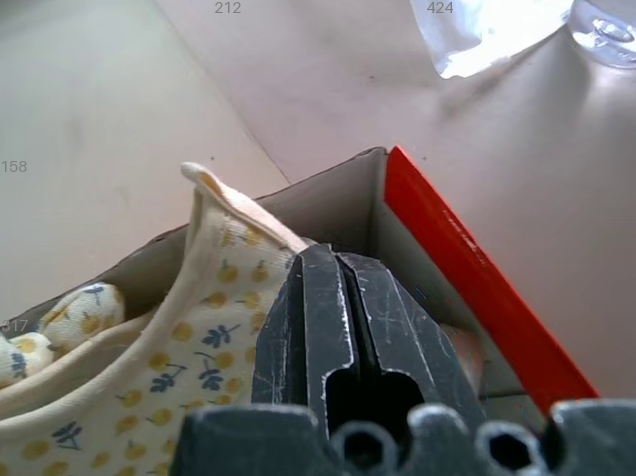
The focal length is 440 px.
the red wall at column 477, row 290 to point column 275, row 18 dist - 8.6 inches
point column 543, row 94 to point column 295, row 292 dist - 8.7 inches
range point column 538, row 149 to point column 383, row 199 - 4.9 inches
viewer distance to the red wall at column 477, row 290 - 4.7 inches
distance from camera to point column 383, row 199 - 5.6 inches
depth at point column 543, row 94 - 9.3 inches
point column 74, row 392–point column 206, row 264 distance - 2.0 inches
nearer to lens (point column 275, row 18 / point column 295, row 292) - point column 295, row 292
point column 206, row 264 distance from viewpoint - 4.7 inches
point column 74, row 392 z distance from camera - 4.6 inches
